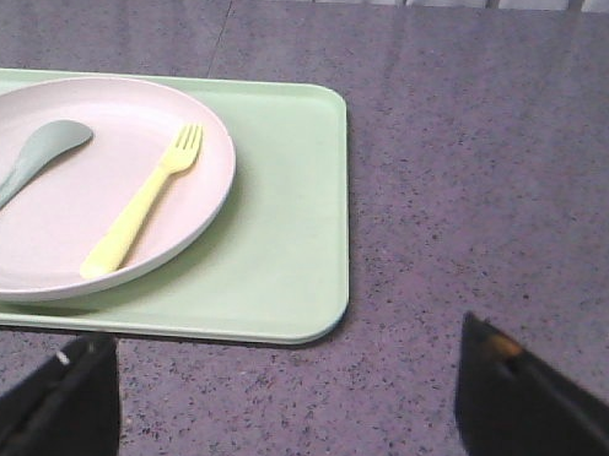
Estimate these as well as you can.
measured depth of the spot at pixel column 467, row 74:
56.9 cm
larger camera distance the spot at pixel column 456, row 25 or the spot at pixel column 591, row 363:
The spot at pixel column 456, row 25
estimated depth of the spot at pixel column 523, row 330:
35.8 cm
